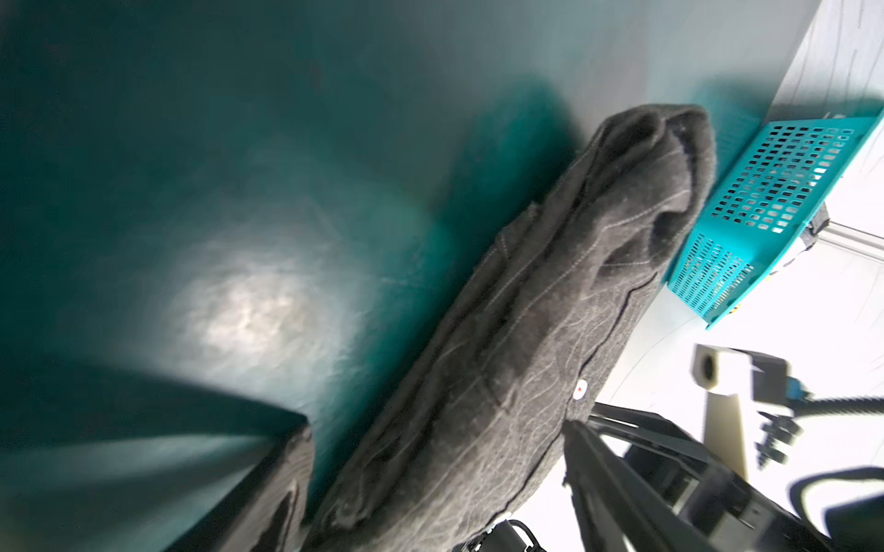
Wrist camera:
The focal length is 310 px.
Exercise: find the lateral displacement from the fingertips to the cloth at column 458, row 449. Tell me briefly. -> 0.006 m to the right.
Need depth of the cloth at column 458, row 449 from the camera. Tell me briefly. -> I'd say 0.090 m.
